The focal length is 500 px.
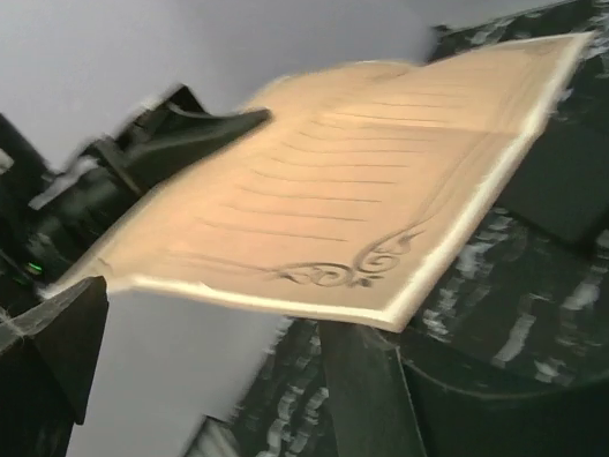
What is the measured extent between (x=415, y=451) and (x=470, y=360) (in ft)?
0.07

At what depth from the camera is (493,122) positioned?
0.21 metres

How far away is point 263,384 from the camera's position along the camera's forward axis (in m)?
0.73

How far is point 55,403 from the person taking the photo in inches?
3.96

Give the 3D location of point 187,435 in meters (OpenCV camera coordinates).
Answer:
(-0.186, 0.328, 0.772)

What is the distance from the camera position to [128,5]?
63.3 cm

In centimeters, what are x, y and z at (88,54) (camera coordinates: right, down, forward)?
(-28.1, -22.6, 61.7)

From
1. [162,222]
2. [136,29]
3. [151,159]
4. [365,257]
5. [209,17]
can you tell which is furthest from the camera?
[209,17]

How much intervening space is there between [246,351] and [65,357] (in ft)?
2.34

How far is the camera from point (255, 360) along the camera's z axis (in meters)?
0.78

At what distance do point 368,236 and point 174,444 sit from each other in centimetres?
72.6

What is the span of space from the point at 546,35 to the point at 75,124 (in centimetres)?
60.4

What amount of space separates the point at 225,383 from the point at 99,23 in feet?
1.84

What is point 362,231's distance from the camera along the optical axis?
0.16m

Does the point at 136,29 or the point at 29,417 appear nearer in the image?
the point at 29,417

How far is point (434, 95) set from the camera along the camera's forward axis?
24.7 centimetres

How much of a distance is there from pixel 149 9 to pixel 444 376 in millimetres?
692

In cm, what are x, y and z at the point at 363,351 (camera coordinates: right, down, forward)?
(1.1, 2.4, 10.1)

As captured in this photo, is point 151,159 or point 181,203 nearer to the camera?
point 181,203

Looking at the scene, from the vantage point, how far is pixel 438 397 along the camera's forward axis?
67 mm

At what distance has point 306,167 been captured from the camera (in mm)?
212

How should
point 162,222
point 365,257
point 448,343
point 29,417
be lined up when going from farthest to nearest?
point 448,343 > point 162,222 > point 365,257 > point 29,417

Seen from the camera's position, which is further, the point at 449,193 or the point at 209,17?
the point at 209,17
